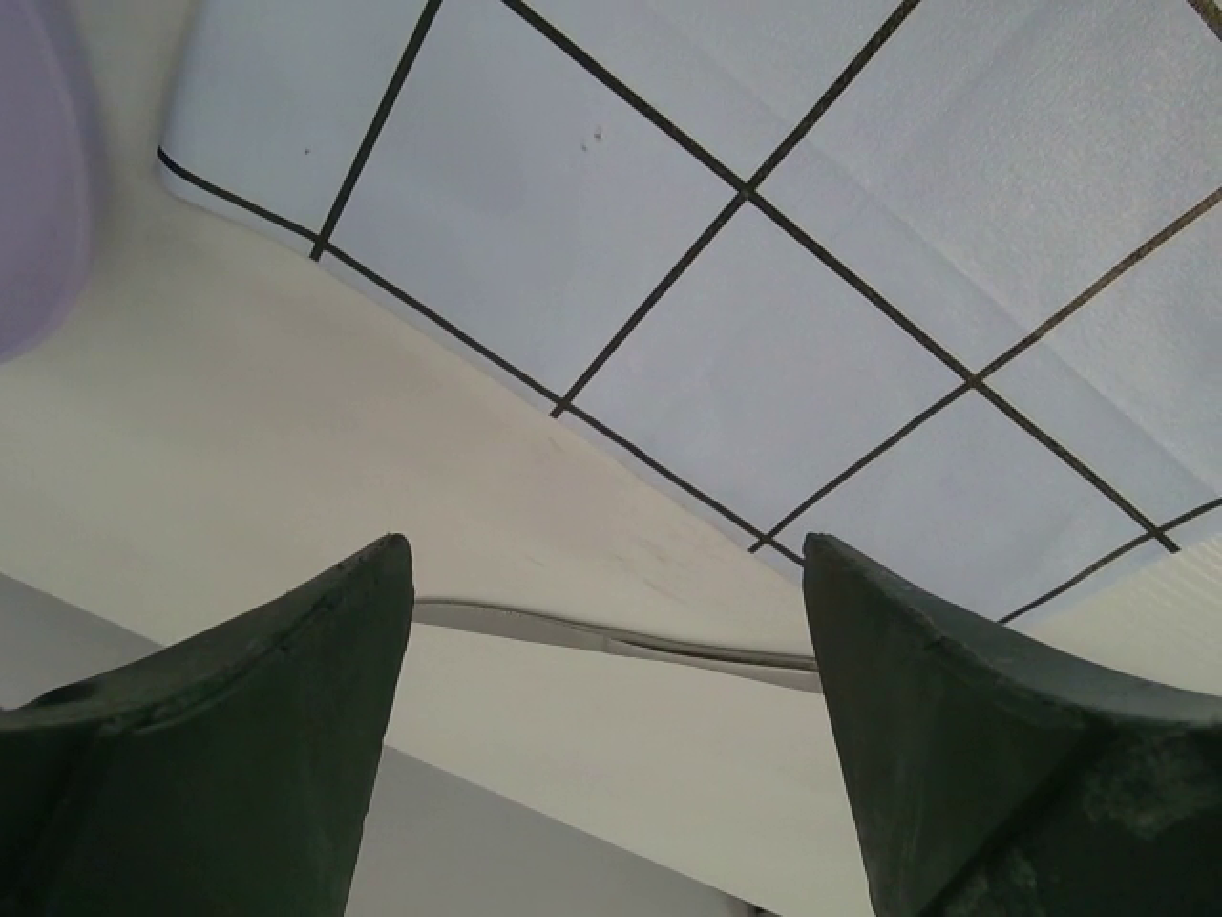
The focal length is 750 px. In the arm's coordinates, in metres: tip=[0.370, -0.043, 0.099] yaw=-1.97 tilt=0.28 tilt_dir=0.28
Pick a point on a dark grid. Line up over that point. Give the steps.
Dark grid: at (745, 186)
Going straight down, the gripper lands at: (660, 349)
Error right in the image ≈ 0.020 m
Error up in the image ≈ 0.048 m
Image right, in the arm's axes = (cos(yaw), sin(yaw)) = (cos(-1.97), sin(-1.97)) = (-0.389, -0.921)
Image up, in the arm's axes = (-sin(yaw), cos(yaw)) = (0.921, -0.389)
Move = error right · image right + error up · image up = 0.020 · (-0.389, -0.921) + 0.048 · (0.921, -0.389) = (0.036, -0.037) m
Target = tip + move = (0.370, -0.043) + (0.036, -0.037) = (0.406, -0.080) m
Distance to move = √(0.036² + (-0.037)²) = 0.052 m
Lined up already (within 0.02 m)? 0.052 ≥ 0.02, so no
